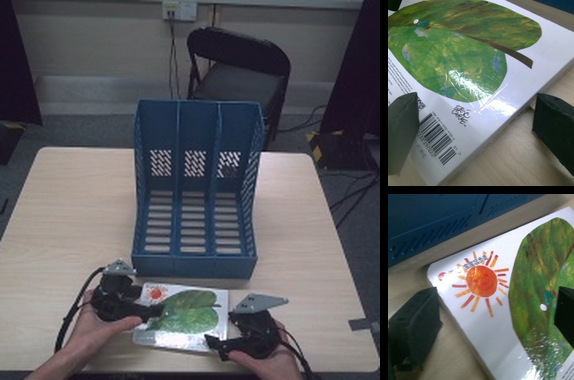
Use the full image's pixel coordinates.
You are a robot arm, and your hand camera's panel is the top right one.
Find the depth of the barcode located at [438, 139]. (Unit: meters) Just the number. 0.089
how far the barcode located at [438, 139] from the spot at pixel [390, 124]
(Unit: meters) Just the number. 0.034
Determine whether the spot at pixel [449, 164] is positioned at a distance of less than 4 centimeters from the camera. nope
